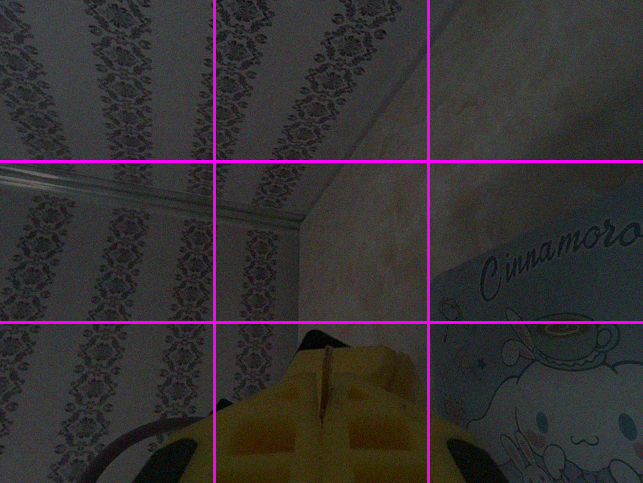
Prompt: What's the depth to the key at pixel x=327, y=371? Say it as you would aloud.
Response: nine centimetres

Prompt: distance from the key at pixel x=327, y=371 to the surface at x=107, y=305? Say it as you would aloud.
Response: seventy-four centimetres

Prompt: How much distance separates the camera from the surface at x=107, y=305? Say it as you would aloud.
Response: seventy-one centimetres

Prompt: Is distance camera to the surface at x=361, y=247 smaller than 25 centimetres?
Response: no

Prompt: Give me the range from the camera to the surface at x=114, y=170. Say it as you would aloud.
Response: seventy-four centimetres

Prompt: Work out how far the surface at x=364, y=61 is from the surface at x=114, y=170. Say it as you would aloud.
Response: fifty-one centimetres

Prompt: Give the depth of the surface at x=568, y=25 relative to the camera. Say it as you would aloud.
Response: twenty-seven centimetres

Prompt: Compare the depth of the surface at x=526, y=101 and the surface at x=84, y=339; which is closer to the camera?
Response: the surface at x=526, y=101

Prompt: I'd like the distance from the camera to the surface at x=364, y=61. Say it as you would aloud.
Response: fifty-one centimetres

